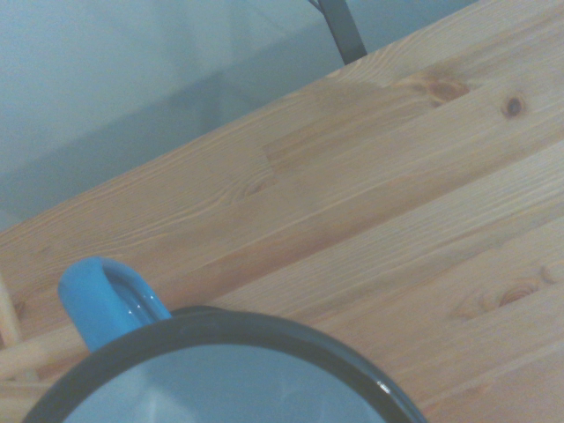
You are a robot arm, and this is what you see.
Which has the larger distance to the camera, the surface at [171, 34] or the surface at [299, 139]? surface at [171, 34]
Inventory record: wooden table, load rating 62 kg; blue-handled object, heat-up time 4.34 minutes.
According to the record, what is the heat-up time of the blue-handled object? 4.34 minutes
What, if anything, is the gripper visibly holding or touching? Nothing visible; no gripper is in view.
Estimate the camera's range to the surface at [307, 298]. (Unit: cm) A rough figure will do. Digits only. 47
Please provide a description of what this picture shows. The picture shows part of a round object with a dark rim and a blue handle on a light wooden tabletop, with a pale bluish-grey area beyond the table's edge.
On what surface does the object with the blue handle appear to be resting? It appears to be resting on a wooden table.
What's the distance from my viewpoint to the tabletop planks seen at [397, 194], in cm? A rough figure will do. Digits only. 48
